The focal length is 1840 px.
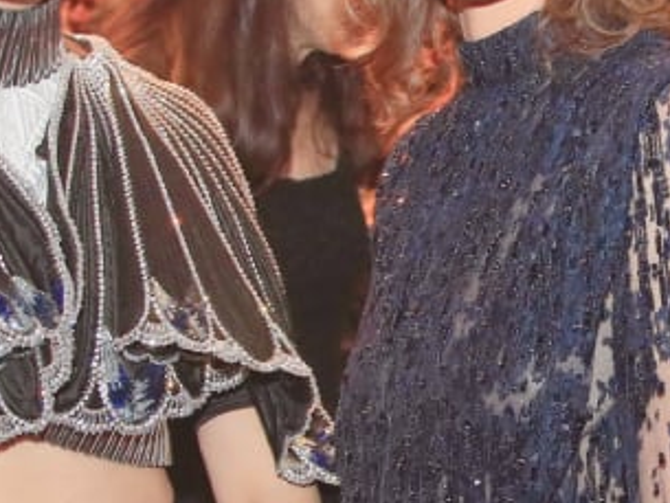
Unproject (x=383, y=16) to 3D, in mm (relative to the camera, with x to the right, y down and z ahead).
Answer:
(53, -258, 2016)

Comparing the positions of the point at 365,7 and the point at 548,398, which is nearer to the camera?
the point at 548,398

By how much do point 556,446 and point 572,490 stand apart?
39 mm

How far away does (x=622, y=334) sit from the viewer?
152 centimetres

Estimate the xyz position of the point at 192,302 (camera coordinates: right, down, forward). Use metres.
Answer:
(-0.14, 0.05, 1.74)

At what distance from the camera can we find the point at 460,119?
181 cm

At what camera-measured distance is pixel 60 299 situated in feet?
5.43

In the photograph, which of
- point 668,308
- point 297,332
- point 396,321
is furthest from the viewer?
point 297,332

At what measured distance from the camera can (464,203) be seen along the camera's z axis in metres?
1.73

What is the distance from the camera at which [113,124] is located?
1.81m

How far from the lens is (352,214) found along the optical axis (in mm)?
2815

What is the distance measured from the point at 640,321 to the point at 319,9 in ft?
4.36

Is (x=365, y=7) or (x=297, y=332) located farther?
(x=297, y=332)

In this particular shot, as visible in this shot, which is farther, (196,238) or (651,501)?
(196,238)

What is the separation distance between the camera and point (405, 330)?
5.66 ft

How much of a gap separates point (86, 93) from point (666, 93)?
0.59 m

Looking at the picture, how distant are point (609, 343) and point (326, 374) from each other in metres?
1.20

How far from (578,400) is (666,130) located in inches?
9.3

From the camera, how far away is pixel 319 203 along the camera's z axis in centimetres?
278

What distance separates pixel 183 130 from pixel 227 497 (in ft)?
1.23

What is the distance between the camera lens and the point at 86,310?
5.56 ft

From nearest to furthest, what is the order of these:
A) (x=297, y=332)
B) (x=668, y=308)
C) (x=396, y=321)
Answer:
(x=668, y=308) < (x=396, y=321) < (x=297, y=332)

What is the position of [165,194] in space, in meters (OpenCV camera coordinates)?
(-0.17, -0.06, 1.80)
